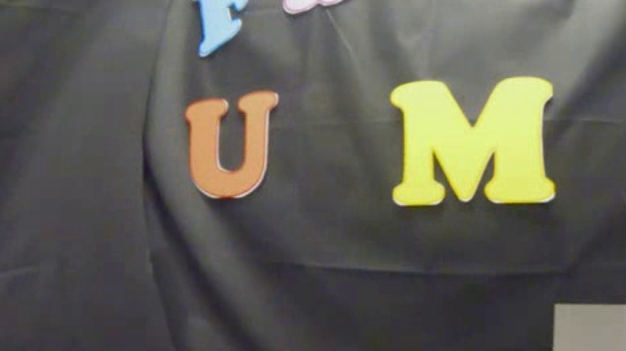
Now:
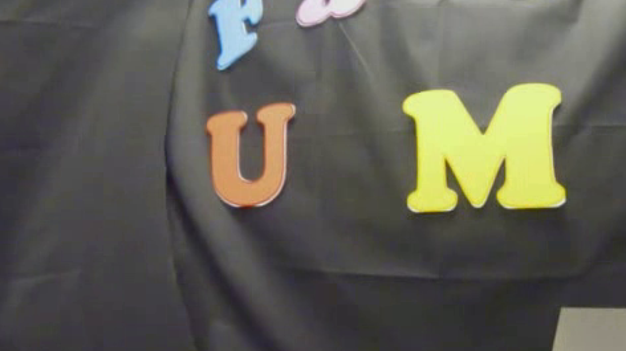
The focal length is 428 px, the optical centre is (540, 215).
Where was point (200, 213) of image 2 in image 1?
[178, 205]
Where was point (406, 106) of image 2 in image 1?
[394, 97]
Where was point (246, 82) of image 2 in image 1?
[228, 70]
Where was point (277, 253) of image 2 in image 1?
[257, 246]
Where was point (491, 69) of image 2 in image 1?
[482, 62]
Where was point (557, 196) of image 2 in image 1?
[546, 191]
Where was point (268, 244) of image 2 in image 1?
[248, 237]
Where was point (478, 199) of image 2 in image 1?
[465, 193]
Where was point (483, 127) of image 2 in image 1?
[472, 120]
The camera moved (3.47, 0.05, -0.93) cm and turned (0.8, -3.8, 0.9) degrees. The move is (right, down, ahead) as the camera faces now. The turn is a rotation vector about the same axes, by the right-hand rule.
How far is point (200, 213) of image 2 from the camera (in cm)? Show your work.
Same point in image 1: (178, 205)
Lens distortion: too large to triangulate
Depth ≈ 96.4 cm
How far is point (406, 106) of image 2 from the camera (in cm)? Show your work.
Same point in image 1: (394, 97)
Lens distortion: too large to triangulate
Depth ≈ 93.9 cm
